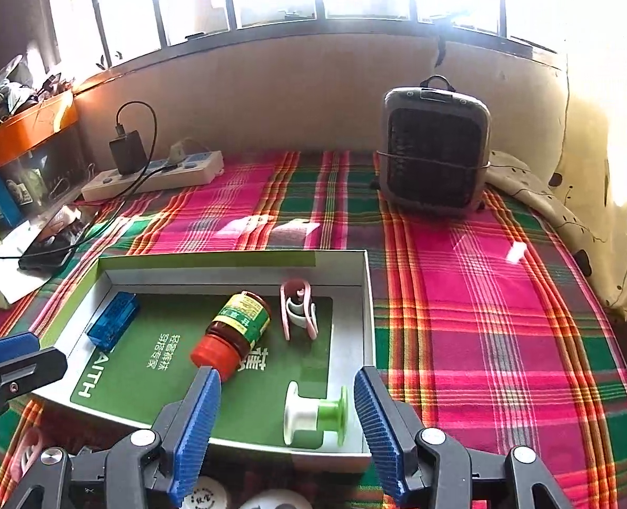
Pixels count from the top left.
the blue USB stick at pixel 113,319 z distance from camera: 21.7 cm.
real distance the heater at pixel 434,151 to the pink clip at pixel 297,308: 20.8 cm.
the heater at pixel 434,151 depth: 29.6 cm.
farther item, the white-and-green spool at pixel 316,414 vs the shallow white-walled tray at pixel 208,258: The shallow white-walled tray.
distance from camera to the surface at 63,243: 32.8 cm.
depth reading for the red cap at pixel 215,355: 17.3 cm.
